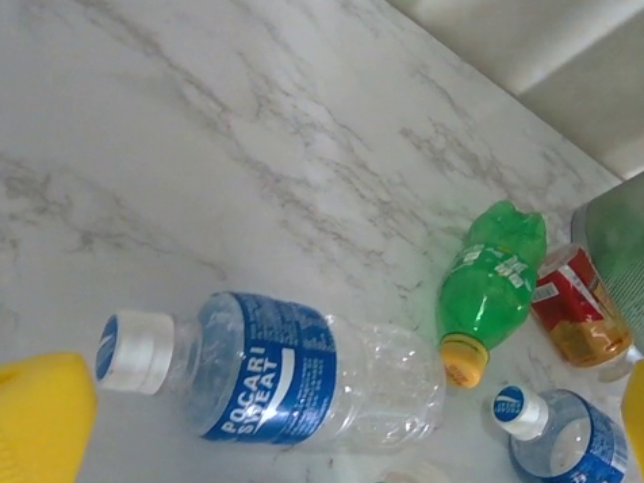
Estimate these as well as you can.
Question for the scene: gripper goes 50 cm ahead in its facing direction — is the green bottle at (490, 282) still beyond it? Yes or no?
No
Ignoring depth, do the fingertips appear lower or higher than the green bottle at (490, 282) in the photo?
Lower
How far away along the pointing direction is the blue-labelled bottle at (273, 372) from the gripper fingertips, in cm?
8 cm
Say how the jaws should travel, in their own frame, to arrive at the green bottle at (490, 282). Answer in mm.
Right: 87 mm, down: 138 mm, forward: 219 mm
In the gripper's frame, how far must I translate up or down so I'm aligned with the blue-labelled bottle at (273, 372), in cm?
Down: 8 cm
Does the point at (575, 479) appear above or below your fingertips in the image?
Below
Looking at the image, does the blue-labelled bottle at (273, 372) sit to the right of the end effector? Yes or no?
No
